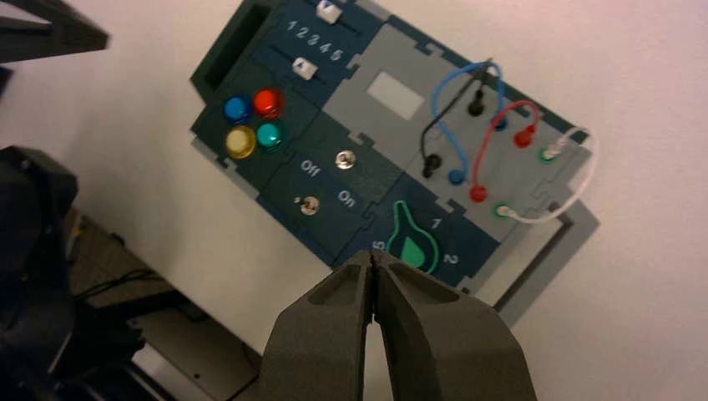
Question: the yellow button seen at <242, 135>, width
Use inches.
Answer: 1.2 inches

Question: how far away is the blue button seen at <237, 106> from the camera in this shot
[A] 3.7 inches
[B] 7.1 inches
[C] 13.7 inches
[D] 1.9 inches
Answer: C

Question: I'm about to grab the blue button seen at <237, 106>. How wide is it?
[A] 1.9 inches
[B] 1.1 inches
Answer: B

